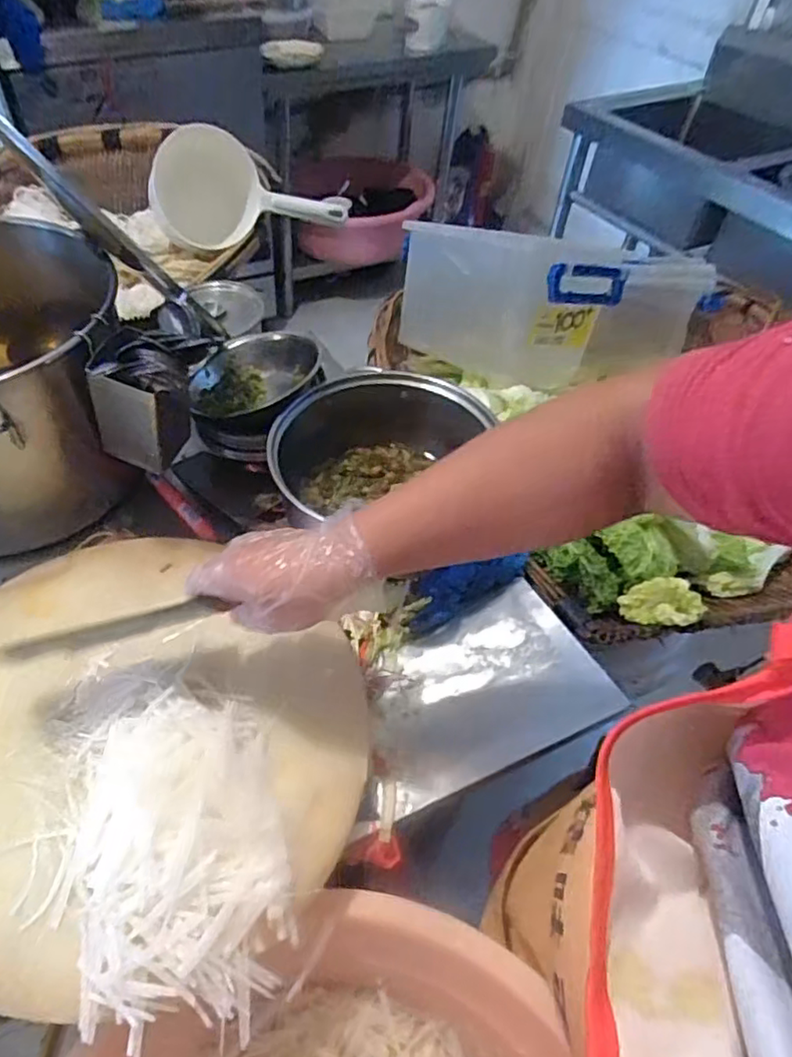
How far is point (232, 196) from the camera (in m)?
0.88
